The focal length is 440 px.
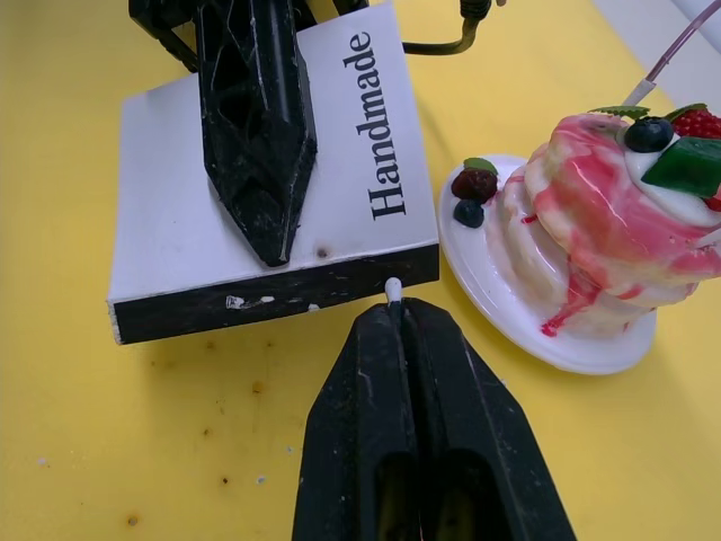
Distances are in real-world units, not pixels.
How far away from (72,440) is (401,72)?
131mm

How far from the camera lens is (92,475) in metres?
0.117

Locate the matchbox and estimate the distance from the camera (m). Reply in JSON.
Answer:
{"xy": [339, 192], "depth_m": 0.108}

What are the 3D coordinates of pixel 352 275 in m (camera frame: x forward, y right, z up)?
(0.106, -0.002, -0.002)

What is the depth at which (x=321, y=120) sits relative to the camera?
112 mm

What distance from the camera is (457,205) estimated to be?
0.201m

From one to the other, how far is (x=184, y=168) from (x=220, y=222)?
0.066 feet

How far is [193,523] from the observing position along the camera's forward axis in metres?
0.119

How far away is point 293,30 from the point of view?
0.367 feet

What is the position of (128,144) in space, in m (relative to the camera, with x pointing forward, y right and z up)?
(0.124, -0.064, 0.035)

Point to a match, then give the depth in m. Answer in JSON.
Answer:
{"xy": [393, 289], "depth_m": 0.105}

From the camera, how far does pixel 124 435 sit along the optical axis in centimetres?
12.4

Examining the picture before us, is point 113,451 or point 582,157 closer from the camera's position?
point 113,451

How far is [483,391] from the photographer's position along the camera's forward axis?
6.8cm

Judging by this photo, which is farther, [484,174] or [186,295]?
[484,174]

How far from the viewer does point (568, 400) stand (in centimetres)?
19.1

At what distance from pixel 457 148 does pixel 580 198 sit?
106mm

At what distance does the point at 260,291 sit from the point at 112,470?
66 millimetres

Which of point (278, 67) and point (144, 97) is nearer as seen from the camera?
point (278, 67)
